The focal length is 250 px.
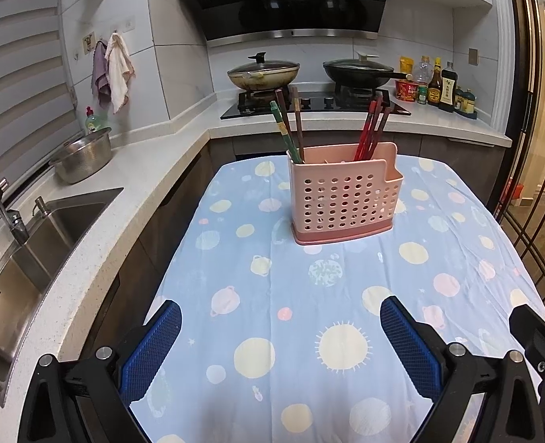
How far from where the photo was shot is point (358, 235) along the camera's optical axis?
0.389 meters

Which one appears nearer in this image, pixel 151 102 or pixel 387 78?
pixel 151 102

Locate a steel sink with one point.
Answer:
(27, 259)

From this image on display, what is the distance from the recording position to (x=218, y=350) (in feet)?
0.898

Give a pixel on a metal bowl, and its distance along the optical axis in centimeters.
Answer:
(82,160), 61.8 centimeters

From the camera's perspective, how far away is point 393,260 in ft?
1.166

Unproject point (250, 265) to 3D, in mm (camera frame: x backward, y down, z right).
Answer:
(-380, 68, -34)

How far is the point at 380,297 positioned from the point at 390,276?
0.044m

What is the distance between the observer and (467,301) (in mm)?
270

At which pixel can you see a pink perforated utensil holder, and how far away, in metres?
(343,198), 0.326 metres

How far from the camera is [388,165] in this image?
36.0cm

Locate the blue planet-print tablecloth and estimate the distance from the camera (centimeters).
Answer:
[289, 287], 34.1 centimeters

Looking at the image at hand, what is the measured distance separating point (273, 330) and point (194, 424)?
0.522 feet

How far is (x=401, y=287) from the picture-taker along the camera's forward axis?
316mm

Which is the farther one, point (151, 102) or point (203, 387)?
point (151, 102)

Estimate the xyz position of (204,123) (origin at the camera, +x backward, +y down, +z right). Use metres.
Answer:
(-0.877, -0.382, -0.267)

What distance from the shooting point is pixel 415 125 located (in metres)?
0.728

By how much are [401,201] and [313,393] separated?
1.355 feet

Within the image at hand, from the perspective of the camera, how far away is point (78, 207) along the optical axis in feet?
1.719

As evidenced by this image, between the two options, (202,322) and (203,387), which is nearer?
(203,387)

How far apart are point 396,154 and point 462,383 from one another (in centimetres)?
37.0
